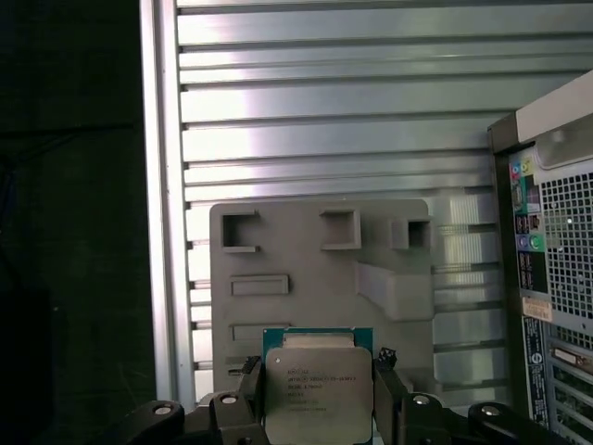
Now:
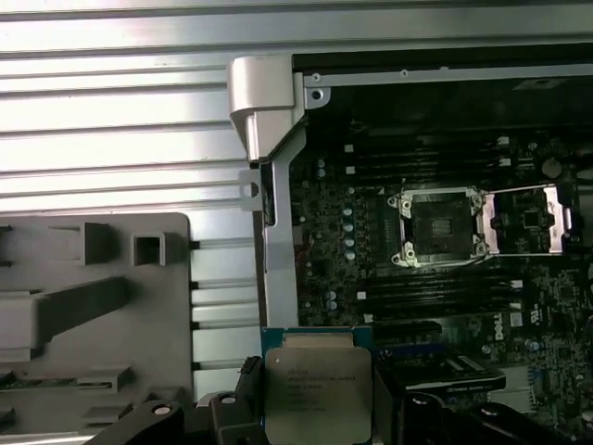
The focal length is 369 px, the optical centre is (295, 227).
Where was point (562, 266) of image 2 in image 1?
out of view
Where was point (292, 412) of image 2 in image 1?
moved
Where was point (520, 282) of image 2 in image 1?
out of view
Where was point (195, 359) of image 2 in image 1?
[435, 341]
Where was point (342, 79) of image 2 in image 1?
out of view
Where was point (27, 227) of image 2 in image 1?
[273, 213]
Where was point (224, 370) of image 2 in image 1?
[462, 352]
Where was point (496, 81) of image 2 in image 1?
out of view
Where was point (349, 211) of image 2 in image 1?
out of view
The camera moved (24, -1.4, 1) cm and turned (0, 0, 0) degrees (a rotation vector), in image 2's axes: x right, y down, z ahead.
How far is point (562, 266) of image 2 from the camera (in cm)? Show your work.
Same point in image 1: out of view, so can't triangulate
Depth by eye ≈ 35.9 cm
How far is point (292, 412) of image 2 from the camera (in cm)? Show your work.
Same point in image 1: it moved, so can't triangulate
Depth by eye ≈ 14.5 cm
